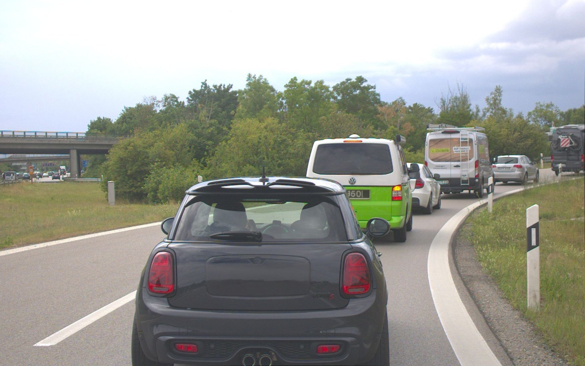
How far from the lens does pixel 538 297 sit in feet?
35.1

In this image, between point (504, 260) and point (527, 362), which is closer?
point (527, 362)

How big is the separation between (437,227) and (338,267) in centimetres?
1715

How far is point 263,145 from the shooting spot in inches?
2244

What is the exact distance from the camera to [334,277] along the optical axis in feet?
21.7

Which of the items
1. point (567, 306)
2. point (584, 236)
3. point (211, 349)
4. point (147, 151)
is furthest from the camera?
point (147, 151)

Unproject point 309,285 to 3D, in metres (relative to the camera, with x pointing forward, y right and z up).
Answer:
(6.57, 0.12, -0.66)

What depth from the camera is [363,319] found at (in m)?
6.57

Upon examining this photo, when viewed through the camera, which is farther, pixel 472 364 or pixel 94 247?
pixel 94 247

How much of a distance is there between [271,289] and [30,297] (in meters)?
5.96

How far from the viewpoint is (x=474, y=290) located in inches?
497

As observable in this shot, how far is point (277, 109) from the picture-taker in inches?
2780

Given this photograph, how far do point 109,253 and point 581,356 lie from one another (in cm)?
1050

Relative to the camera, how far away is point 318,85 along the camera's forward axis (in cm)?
7223

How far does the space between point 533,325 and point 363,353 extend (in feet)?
13.2

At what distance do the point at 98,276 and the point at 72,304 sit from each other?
101 inches

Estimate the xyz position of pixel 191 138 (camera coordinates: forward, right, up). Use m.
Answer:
(66.86, -6.32, 2.61)

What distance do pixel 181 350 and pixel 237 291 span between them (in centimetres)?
51

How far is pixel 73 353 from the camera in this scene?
8426 mm

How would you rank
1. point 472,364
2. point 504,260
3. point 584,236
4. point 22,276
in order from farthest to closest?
point 584,236 → point 504,260 → point 22,276 → point 472,364

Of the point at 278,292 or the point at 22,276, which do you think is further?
the point at 22,276

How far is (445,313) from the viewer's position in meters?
10.5

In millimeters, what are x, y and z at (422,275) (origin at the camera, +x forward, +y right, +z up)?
(14099, 1780, -1295)
